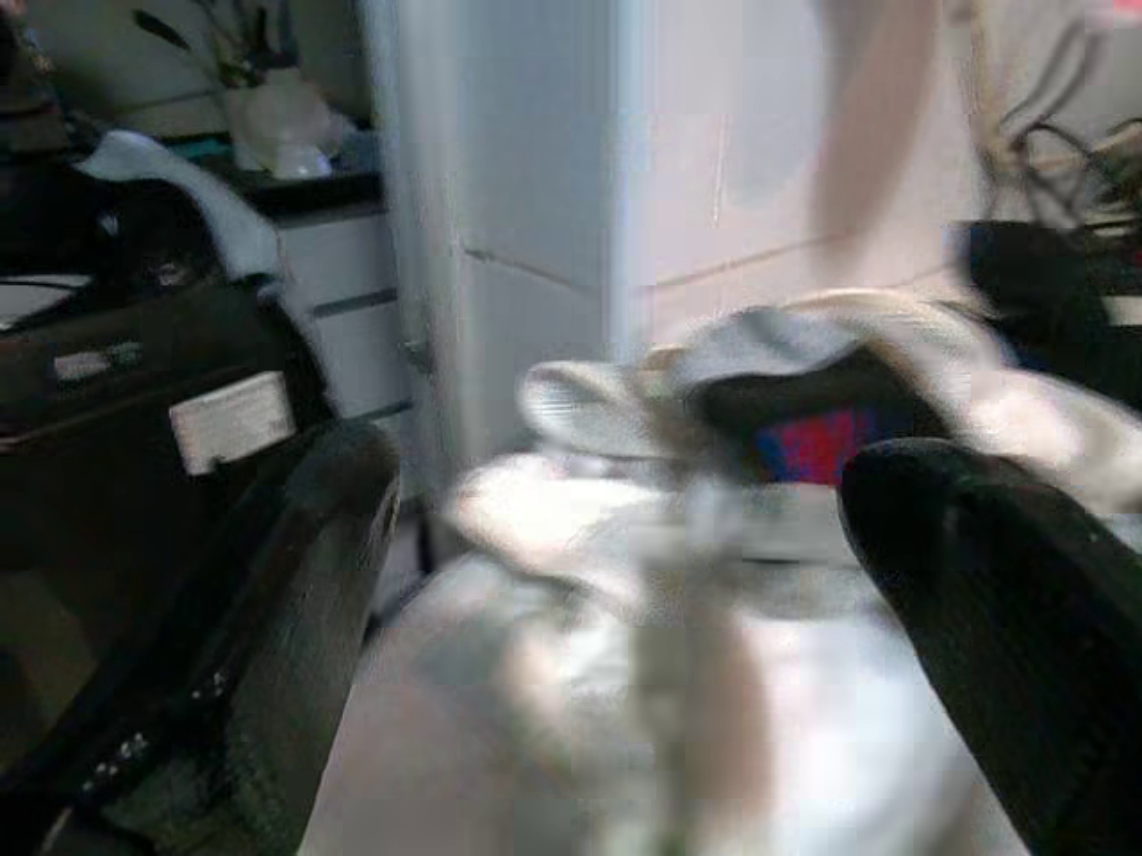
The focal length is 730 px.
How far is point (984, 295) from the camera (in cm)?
24.0
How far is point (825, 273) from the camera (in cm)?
43.3
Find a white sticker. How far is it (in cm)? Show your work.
Pixel: (239, 419)
Endpoints: (222, 389), (246, 455)
Span in the image = sqrt((246 - 222)**2 + (455 - 389)**2) = 70 px
Physical span ~ 4.3 cm
Distance from the camera = focal length * physical span / span in the image = 730 * 4.3 / 70 = 44.8 cm
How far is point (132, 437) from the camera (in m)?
0.397
